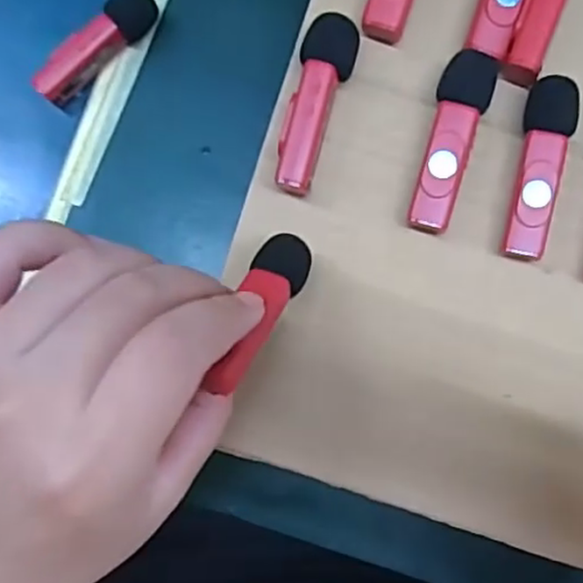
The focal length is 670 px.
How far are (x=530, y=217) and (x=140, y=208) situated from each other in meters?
0.18

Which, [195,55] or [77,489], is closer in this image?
[77,489]

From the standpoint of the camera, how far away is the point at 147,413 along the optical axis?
176mm

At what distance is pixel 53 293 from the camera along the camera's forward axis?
0.19 meters

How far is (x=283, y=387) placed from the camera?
254 mm

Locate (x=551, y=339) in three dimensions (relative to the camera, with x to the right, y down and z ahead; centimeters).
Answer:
(10.1, 1.9, 25.0)

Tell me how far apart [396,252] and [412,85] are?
0.06 meters

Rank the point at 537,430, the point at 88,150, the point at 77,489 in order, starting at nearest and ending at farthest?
the point at 77,489 < the point at 537,430 < the point at 88,150

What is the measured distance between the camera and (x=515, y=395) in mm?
250

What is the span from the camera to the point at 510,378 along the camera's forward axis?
0.25 metres

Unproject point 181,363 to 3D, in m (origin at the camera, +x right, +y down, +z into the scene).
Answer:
(-0.028, 0.020, 0.181)

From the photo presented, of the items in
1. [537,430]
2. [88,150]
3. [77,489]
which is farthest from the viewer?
[88,150]

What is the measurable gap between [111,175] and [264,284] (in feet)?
0.45

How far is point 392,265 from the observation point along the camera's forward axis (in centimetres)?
25.5

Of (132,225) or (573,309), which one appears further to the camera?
(132,225)

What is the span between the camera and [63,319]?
18.7cm

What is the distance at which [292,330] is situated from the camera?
10.04 inches

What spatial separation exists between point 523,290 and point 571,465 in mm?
69

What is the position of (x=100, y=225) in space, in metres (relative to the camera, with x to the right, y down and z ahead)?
(-0.088, -0.029, 0.330)

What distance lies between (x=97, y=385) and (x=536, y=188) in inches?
6.43

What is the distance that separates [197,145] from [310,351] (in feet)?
0.44

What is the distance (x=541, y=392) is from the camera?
248 mm
